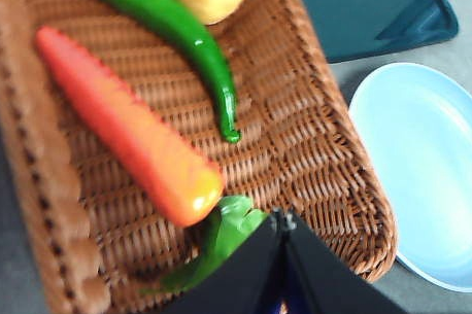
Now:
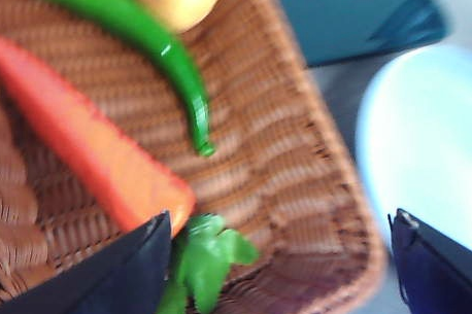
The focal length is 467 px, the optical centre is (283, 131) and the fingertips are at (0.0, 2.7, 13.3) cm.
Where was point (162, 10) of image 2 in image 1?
[195, 4]
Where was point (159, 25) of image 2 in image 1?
[192, 17]
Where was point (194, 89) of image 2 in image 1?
[222, 79]
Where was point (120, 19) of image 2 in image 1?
[157, 11]
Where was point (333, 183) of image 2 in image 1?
[349, 170]
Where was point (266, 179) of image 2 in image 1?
[286, 166]
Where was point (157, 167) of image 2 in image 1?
[192, 150]
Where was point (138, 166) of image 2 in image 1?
[176, 149]
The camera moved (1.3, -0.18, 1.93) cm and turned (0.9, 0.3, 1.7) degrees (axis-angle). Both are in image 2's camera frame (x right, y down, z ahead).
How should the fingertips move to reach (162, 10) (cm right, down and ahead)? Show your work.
In image 1: (195, 4)
Lens distortion: small
Corrected for the turn = (195, 4) rotated by (-0.9, -0.3, -1.7) degrees = (189, 14)
Parallax in x = 189 − 162 = 27 px
Pixels from centre = 189 − 283 = -94 px
Depth = (focal length × move right − pixels from centre × move ahead) ÷ parallax = (467 × 1.3 − (-94) × 1.93) ÷ 27 = (607.1 − (-181.42)) ÷ 27 = 788.52 ÷ 27 = 29.2 cm
Right of the camera = (x − centre x) × depth ÷ focal length = (162 − 283) × 29.2 ÷ 467 = -7.6 cm
Down from the camera = (y − centre y) × depth ÷ focal length = (10 − 131) × 29.2 ÷ 467 = -7.6 cm
From the fingertips = (right, down, depth) − fingertips = (-7.6, -7.6, 29.2) − (0.0, 2.7, 13.3) = (-7.6, -10.3, 15.9) cm
Would the fingertips close on that exact spot? no
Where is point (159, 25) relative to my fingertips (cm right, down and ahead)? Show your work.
In image 1: (192, 17)
Lens distortion: small
Corrected for the turn = (192, 17) rotated by (-0.9, -0.3, -1.7) degrees = (187, 27)
Parallax in x = 187 − 159 = 28 px
Pixels from centre = 187 − 283 = -96 px
Depth = (focal length × move right − pixels from centre × move ahead) ÷ parallax = (467 × 1.3 − (-96) × 1.93) ÷ 28 = (607.1 − (-185.28)) ÷ 28 = 792.38 ÷ 28 = 28.3 cm
Right of the camera = (x − centre x) × depth ÷ focal length = (159 − 283) × 28.3 ÷ 467 = -7.5 cm
Down from the camera = (y − centre y) × depth ÷ focal length = (25 − 131) × 28.3 ÷ 467 = -6.4 cm
From the fingertips = (right, down, depth) − fingertips = (-7.5, -6.4, 28.3) − (0.0, 2.7, 13.3) = (-7.5, -9.1, 15.0) cm
Would the fingertips close on that exact spot? no
